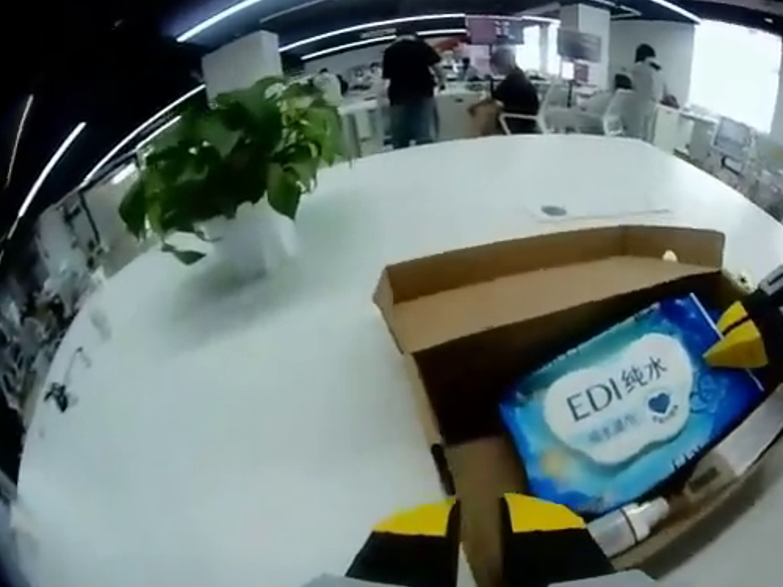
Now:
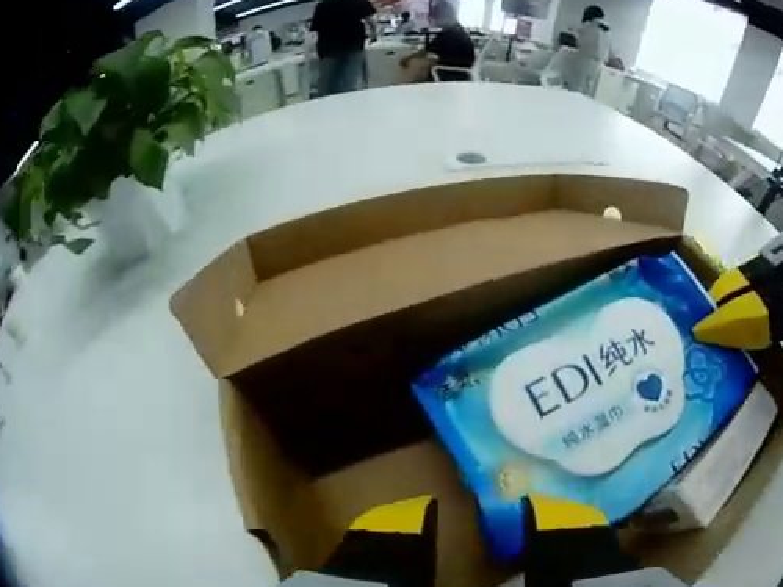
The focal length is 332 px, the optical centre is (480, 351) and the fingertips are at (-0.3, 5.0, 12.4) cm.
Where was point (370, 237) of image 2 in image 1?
[480, 275]
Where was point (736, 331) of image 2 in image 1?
[738, 353]
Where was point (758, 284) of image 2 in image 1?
[754, 313]
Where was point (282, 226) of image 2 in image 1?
[413, 261]
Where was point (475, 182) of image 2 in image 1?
[561, 233]
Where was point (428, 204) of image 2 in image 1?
[525, 250]
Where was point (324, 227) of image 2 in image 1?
[446, 265]
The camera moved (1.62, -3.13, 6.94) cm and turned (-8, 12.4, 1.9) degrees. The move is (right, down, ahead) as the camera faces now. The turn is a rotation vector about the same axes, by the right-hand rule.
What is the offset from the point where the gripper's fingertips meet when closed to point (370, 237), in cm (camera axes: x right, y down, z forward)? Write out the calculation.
Match in image 1: (480, 275)
Lens distortion: too large to triangulate
Depth ≈ 24.8 cm
Right of the camera ≈ -8.9 cm
Down from the camera ≈ -9.3 cm
Offset = (right, down, depth) - fingertips = (-8.9, -9.3, 24.8) - (-0.3, 5.0, 12.4) = (-8.6, -14.3, 12.4) cm
Between the fingers? no
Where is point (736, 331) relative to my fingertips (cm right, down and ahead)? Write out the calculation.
Match in image 1: (738, 353)
Lens distortion: too large to triangulate
Depth ≈ 13.8 cm
Right of the camera ≈ 13.7 cm
Down from the camera ≈ -1.1 cm
Offset = (right, down, depth) - fingertips = (13.7, -1.1, 13.8) - (-0.3, 5.0, 12.4) = (14.0, -6.1, 1.4) cm
Between the fingers? no
